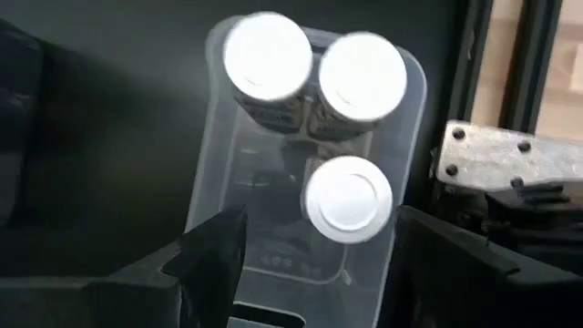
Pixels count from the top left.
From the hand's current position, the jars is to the right.
